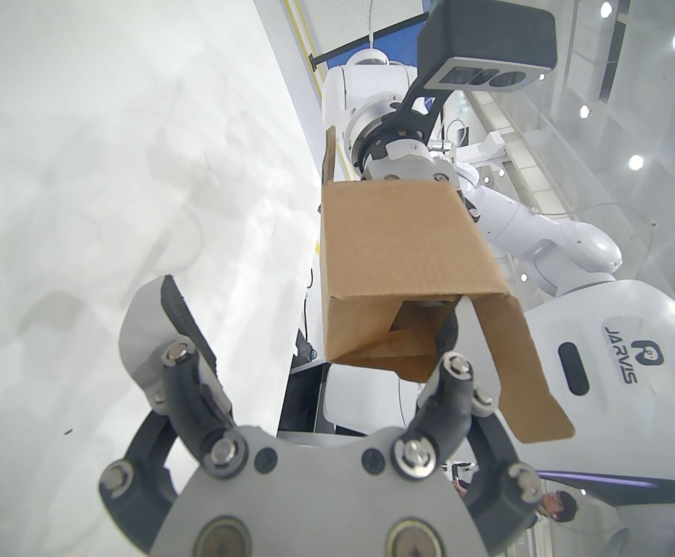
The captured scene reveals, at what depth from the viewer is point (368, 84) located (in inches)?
9.62

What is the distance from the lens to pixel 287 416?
30.49 inches

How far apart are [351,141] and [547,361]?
0.388 m

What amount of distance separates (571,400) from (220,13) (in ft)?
2.268

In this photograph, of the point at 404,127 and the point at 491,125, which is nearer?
the point at 404,127

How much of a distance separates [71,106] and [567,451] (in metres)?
0.603

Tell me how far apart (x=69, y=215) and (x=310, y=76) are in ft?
9.737

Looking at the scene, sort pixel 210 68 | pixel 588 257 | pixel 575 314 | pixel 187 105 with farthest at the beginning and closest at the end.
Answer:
pixel 588 257 → pixel 575 314 → pixel 210 68 → pixel 187 105

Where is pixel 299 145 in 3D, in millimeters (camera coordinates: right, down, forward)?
(-51, -302, 549)

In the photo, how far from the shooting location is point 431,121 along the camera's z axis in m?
0.210

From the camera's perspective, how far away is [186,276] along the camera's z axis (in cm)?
25.0

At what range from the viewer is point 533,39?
4.33 inches

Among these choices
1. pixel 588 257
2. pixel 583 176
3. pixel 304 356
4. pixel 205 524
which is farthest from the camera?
pixel 583 176

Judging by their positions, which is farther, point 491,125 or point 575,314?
point 491,125

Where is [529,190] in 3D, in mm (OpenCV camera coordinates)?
(3563, -1594, 4169)

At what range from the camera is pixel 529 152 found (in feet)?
14.106

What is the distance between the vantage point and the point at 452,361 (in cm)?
8.5

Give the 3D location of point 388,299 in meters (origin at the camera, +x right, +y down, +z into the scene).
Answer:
(0.028, 0.007, 0.107)

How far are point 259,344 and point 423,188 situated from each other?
293 millimetres

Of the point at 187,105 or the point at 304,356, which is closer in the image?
the point at 187,105

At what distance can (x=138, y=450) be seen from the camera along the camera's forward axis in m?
0.071

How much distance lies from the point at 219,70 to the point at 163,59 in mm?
100

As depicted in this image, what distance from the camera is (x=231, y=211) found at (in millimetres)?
323
